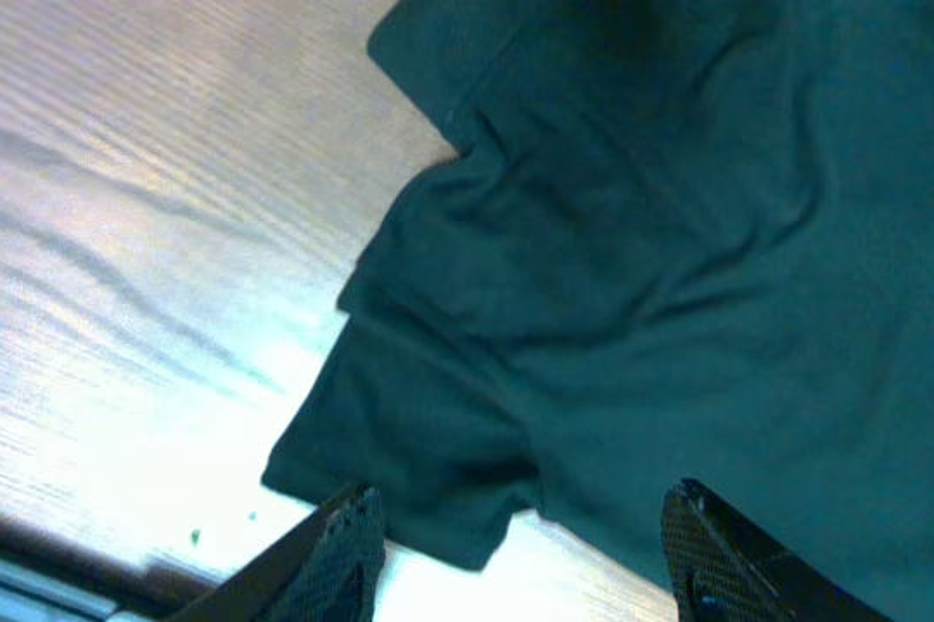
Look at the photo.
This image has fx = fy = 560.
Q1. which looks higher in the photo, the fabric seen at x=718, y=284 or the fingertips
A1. The fabric seen at x=718, y=284 is higher in the photo.

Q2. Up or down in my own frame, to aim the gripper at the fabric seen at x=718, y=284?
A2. It's down.

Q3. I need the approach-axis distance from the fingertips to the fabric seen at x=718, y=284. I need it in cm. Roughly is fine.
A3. That'd be 26 cm.

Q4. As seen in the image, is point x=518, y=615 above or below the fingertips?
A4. Point x=518, y=615 appears below the fingertips in the image.

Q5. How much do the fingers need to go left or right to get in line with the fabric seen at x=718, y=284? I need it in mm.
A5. Best guess: 122 mm to the right.

